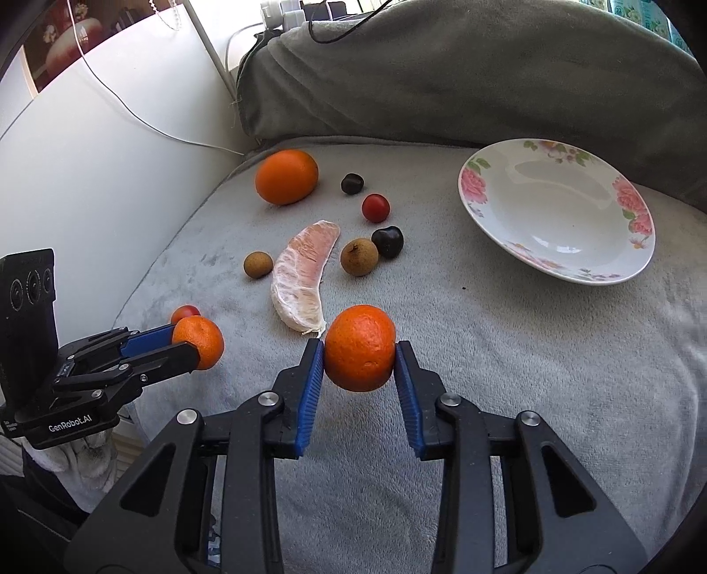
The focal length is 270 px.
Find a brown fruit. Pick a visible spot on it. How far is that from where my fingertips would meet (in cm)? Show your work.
Where the fingertips would meet: pixel (358, 354), depth ~ 12.9 cm
Brown fruit: pixel (359, 256), depth ~ 19.4 cm
Ahead = object depth - fingertip depth = 19.4 - 12.9 = 6.5 cm
Right of the fingertips ~ 0.2 cm
Down from the fingertips ~ -5.3 cm
Total distance = sqrt(ahead**2 + right**2 + down**2) = sqrt(6.5**2 + 0.2**2 + (-5.3)**2) = 8.4 cm
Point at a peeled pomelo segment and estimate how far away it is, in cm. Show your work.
Location: (298, 270)
Opposite edges: (273, 271), (321, 278)
Span in the image = sqrt((321 - 273)**2 + (278 - 271)**2) = 49 px
Physical span ~ 3.9 cm
Distance from the camera = focal length * physical span / span in the image = 270 * 3.9 / 49 = 21.5 cm
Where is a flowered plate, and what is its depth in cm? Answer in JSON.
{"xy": [553, 204], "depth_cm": 18.6}
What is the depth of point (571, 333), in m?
0.129
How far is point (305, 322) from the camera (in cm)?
18.3
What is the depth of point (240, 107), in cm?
36.3
